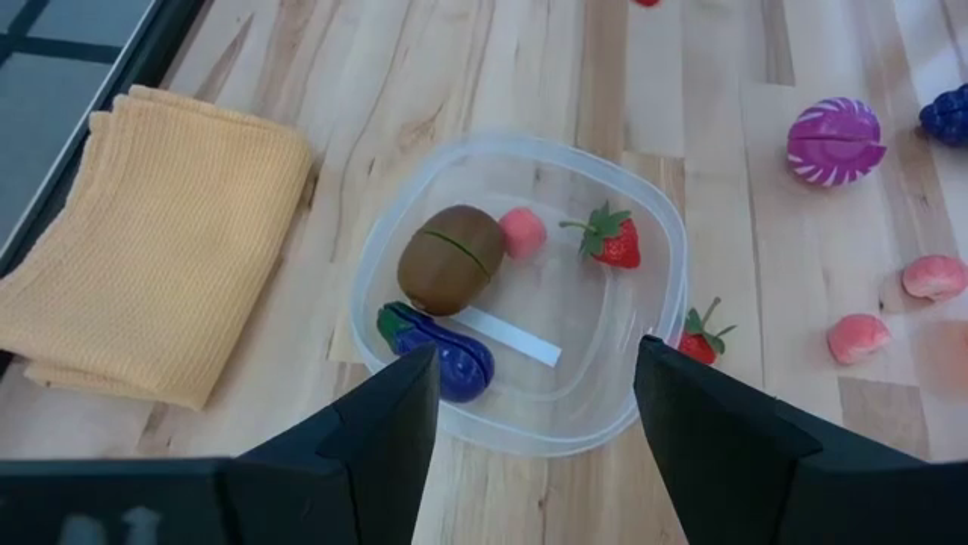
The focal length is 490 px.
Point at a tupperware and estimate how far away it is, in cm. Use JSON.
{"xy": [555, 406], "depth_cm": 27.7}
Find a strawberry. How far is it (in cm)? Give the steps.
Location: (610, 242)
Edges: (591, 212), (616, 266)
Apparent size = sqrt((616 - 591)**2 + (266 - 212)**2) = 60 px
Physical size ~ 3.8 cm
Distance = focal length * physical size / apparent size = 490 * 3.8 / 60 = 31.0 cm
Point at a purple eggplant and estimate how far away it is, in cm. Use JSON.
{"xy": [409, 327], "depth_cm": 26.7}
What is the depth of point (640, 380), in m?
0.102
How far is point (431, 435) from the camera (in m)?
0.096
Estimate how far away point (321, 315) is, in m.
0.303
